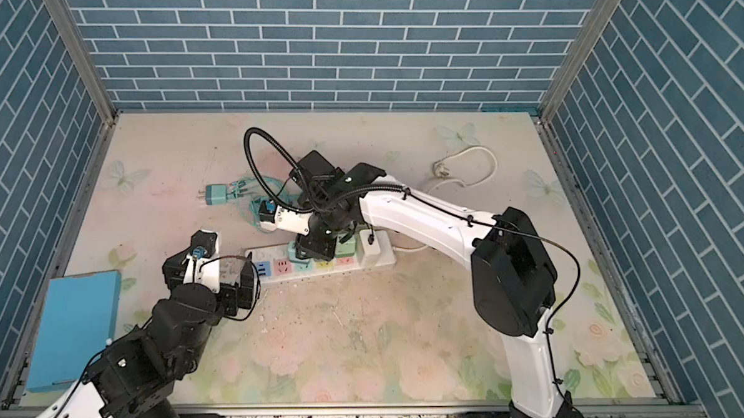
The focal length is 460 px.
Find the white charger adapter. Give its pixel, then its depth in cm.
(372, 252), 88.4 cm
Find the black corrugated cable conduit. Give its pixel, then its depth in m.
(252, 130), 0.746 m
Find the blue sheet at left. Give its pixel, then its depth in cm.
(77, 320), 85.0 cm
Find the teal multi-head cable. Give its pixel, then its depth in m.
(261, 186), 0.781 m
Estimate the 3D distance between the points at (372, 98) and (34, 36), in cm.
80.8
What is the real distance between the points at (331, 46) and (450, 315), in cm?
65.8
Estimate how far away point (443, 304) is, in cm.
90.4
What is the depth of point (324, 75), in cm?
119.1
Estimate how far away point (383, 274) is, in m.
0.94
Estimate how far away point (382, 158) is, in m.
1.15
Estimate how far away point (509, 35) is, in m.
1.10
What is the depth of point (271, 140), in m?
0.73
